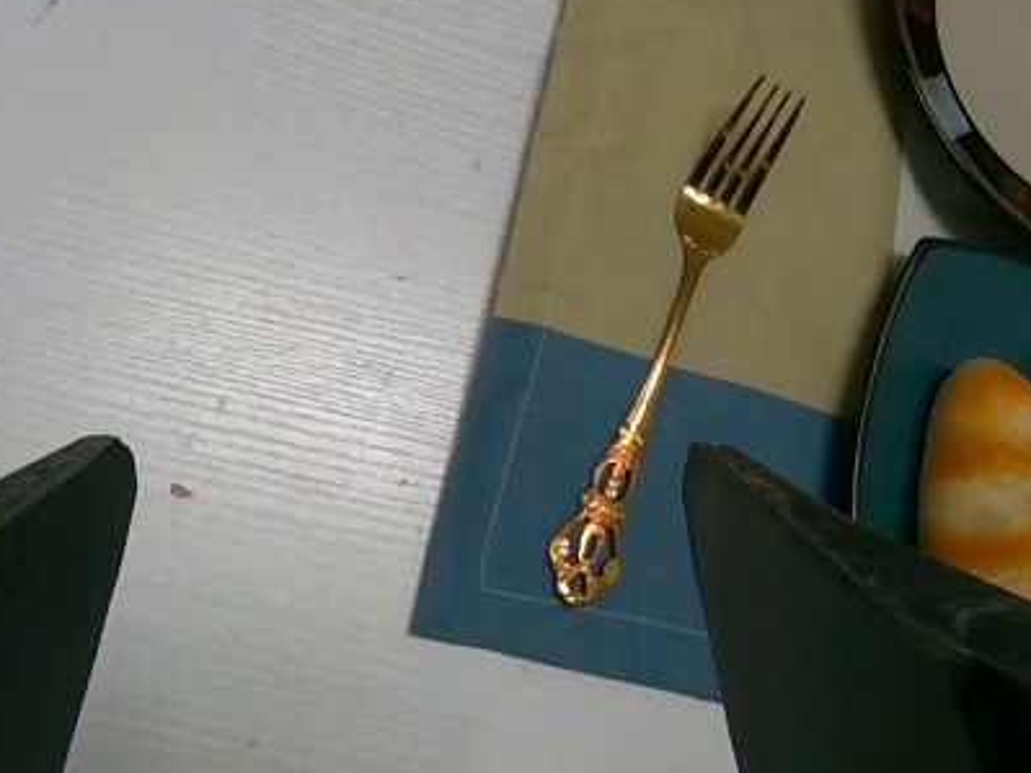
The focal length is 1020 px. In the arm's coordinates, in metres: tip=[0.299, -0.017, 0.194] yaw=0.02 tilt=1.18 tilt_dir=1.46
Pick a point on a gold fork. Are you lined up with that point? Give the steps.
Gold fork: pixel (667, 339)
Spot straight below the gripper: (260, 552)
Offset right in the picture ≈ 0.141 m
Offset up in the picture ≈ 0.078 m
Picture right, in the arm's axes = (cos(yaw), sin(yaw)) = (cos(0.02), sin(0.02)) = (1.000, 0.020)
Picture up, in the arm's axes = (-sin(yaw), cos(yaw)) = (-0.020, 1.000)
Move = offset right × picture right + offset up × picture up = 0.141 × (1.000, 0.020) + 0.078 × (-0.020, 1.000) = (0.139, 0.081) m
Goal = tip + move = (0.299, -0.017) + (0.139, 0.081) = (0.438, 0.064) m
Distance to move = √(0.139² + 0.081²) = 0.161 m
Lined up (within 0.02 m)? 0.161 ≥ 0.02, so no
